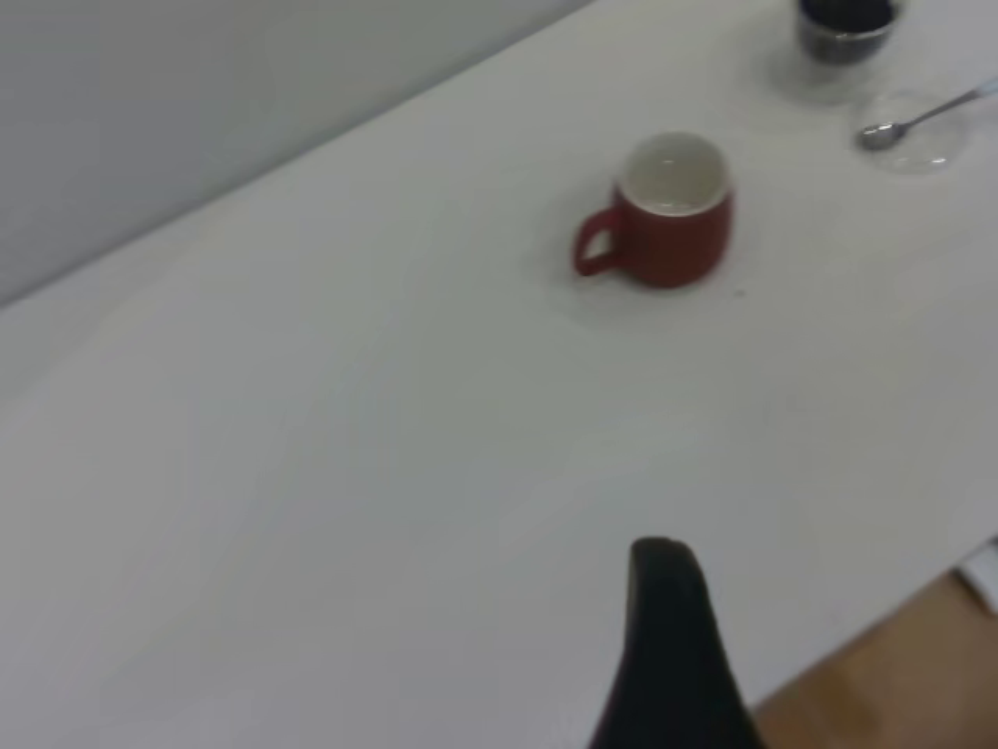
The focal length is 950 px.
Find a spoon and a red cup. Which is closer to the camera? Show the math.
Spoon: pixel (881, 136), depth ≈ 77.1 cm
Red cup: pixel (666, 222), depth ≈ 64.9 cm
Comparison: 64.9 < 77.1
Answer: red cup
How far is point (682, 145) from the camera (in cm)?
66.7
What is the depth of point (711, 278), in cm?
72.7
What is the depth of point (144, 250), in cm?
79.2
